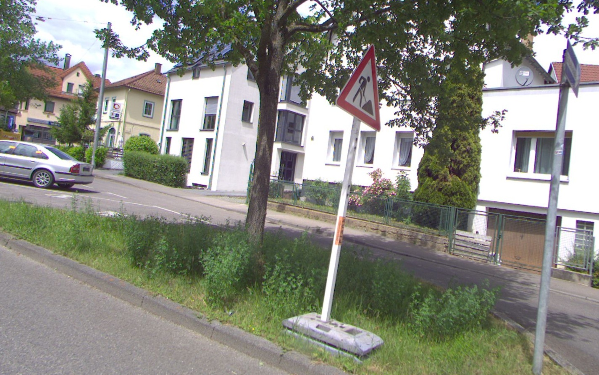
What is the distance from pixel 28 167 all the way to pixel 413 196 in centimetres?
1407

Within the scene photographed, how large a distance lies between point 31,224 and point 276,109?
166 inches

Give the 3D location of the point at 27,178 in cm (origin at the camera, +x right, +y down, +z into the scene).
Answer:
(-912, -30, 1494)

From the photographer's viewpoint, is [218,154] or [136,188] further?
[218,154]

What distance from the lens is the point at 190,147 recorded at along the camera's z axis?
101 feet

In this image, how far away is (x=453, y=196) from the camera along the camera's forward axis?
13.7m

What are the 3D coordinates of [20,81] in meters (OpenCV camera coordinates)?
(-15.34, -5.65, 24.43)

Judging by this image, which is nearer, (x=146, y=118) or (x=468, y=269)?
(x=468, y=269)

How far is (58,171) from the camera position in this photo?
15.0 m

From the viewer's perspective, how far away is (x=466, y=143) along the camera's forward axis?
13690mm

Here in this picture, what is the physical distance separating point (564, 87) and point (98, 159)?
35.4m

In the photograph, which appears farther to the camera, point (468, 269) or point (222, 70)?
point (222, 70)

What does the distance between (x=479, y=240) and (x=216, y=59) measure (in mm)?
10994

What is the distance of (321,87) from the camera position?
946 centimetres

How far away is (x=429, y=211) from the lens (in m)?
14.1

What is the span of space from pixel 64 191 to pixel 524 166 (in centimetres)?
1628

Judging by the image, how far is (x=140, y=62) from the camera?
7.94 meters

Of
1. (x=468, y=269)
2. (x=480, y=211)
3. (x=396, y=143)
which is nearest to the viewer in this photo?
(x=468, y=269)

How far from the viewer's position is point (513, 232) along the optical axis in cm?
1392

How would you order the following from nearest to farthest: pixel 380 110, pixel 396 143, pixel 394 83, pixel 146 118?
pixel 380 110 < pixel 394 83 < pixel 396 143 < pixel 146 118

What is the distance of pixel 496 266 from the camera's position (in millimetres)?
11247

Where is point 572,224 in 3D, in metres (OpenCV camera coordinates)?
(8.50, 1.12, 12.20)

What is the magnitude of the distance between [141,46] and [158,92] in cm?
3587
